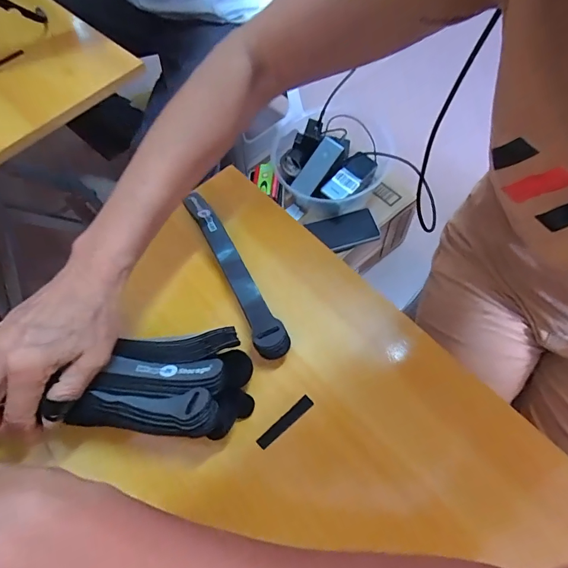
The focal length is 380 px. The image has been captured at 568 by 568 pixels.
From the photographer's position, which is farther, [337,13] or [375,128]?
[375,128]

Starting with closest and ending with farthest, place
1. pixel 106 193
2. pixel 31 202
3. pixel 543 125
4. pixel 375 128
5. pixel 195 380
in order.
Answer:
pixel 543 125, pixel 195 380, pixel 375 128, pixel 31 202, pixel 106 193

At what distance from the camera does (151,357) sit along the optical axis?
0.981 feet

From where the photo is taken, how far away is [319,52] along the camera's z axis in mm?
282

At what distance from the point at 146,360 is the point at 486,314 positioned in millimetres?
373

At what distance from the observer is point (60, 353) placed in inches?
9.99

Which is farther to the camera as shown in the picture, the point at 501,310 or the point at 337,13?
the point at 501,310

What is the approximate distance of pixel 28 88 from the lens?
1.810 ft

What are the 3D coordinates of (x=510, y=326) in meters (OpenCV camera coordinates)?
(0.265, 0.050, 0.448)

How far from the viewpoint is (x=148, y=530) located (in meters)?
0.166

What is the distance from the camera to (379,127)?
0.685 metres

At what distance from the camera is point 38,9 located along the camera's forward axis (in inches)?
23.02

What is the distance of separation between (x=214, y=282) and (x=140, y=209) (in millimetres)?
118

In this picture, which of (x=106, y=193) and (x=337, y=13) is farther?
(x=106, y=193)

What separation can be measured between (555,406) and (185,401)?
431mm

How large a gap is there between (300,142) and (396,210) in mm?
242

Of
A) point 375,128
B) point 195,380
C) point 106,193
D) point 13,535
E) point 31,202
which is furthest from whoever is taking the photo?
point 106,193

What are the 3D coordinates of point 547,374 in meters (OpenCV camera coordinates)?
(0.319, 0.109, 0.465)

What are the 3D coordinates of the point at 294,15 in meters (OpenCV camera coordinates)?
(0.007, -0.191, 0.272)

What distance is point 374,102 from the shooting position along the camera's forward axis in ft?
2.112

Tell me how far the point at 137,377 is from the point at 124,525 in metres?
0.131

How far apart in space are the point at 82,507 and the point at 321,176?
0.687 meters

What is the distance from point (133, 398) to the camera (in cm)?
28.2
